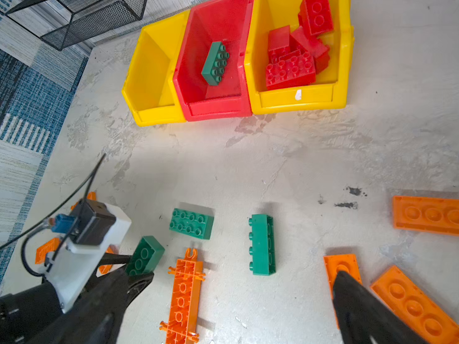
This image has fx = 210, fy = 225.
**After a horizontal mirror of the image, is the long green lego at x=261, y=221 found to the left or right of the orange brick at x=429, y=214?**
right

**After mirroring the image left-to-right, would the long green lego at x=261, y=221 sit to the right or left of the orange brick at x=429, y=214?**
right

